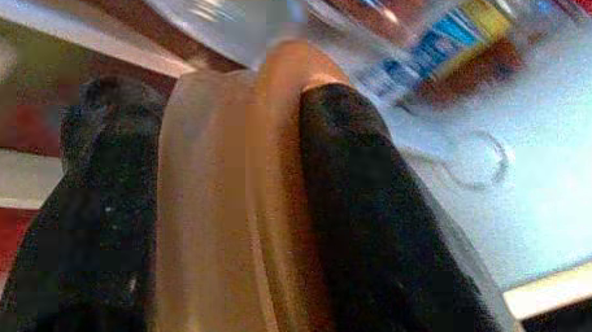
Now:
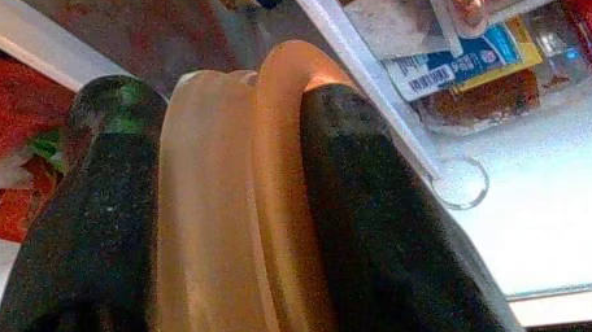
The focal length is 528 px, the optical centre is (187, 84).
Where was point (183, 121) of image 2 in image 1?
on the gripper
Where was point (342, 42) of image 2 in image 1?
hidden
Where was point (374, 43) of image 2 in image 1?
hidden
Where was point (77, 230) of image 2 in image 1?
on the gripper
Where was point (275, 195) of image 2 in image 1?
on the gripper
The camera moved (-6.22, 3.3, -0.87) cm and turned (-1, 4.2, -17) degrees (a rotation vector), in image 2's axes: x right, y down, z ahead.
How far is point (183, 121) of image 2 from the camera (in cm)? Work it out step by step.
Match in image 1: it moves with the camera, so can't triangulate
Depth by eye ≈ 8.6 cm
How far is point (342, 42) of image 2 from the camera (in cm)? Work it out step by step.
Match in image 1: hidden, so can't triangulate
Depth by eye ≈ 28.4 cm
